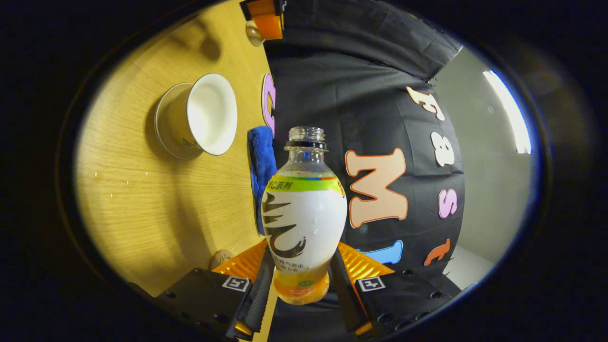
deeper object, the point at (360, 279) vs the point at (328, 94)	the point at (328, 94)
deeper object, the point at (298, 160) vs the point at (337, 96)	the point at (337, 96)
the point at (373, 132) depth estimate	76.3 cm
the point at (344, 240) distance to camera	72.0 cm
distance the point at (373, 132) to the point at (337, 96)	32.9 cm
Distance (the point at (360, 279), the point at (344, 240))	75.3 cm
